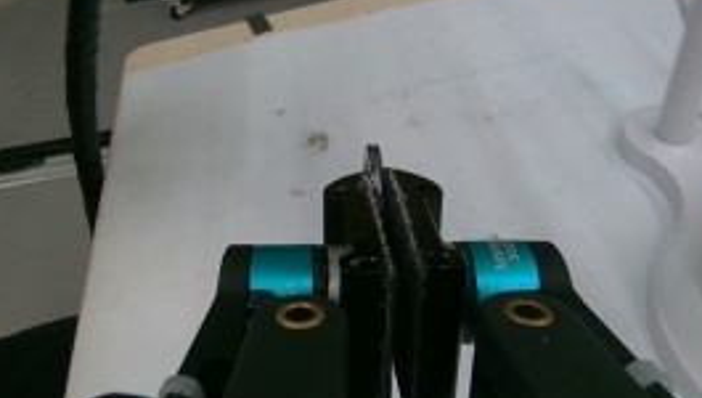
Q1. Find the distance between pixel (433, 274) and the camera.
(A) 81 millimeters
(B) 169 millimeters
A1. A

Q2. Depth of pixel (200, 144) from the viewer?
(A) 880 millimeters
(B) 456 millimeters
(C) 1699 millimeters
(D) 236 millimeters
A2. B

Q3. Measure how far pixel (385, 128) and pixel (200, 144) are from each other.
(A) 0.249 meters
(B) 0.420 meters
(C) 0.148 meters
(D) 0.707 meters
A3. C

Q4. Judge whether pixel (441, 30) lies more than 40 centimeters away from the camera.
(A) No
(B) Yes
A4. B

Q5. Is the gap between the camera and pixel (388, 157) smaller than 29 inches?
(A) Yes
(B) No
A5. A

